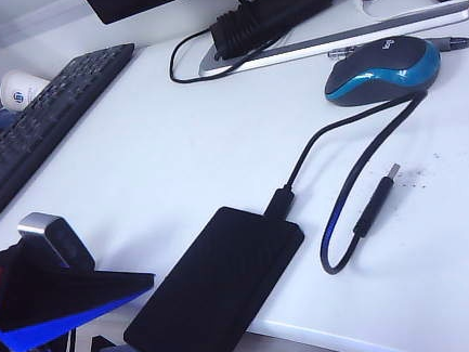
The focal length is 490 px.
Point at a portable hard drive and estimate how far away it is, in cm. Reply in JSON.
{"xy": [216, 298], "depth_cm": 31.7}
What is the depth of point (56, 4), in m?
0.78
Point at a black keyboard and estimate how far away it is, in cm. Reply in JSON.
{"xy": [14, 158], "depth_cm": 61.2}
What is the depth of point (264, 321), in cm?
30.2
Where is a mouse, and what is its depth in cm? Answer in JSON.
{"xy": [382, 70], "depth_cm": 38.2}
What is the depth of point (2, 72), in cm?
92.7
